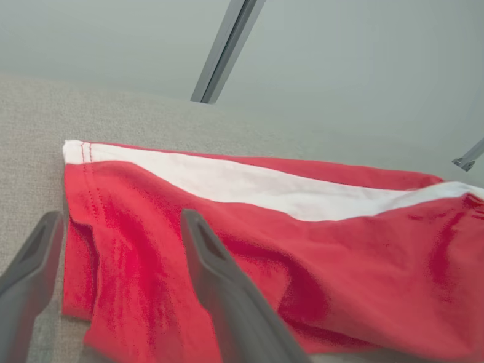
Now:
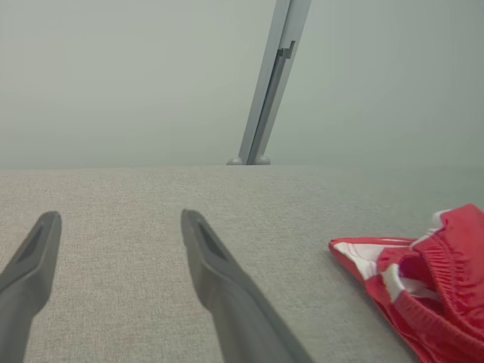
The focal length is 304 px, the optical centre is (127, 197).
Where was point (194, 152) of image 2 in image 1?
[146, 86]
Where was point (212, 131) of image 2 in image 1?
[168, 65]
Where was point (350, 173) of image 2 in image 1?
[300, 125]
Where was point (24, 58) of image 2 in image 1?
out of view
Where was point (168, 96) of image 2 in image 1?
[125, 11]
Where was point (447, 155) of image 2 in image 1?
[381, 134]
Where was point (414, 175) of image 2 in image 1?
[358, 138]
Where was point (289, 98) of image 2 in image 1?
[254, 43]
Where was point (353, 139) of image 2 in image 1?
[304, 101]
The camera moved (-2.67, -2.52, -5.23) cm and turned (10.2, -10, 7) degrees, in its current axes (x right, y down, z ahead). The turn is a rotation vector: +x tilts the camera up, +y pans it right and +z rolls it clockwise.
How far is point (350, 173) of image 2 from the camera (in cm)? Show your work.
Match in image 1: (300, 125)
Lens distortion: too large to triangulate
Estimated depth ≈ 42.3 cm
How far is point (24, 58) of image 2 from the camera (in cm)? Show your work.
Match in image 1: out of view, so can't triangulate
Estimated depth ≈ 57.1 cm
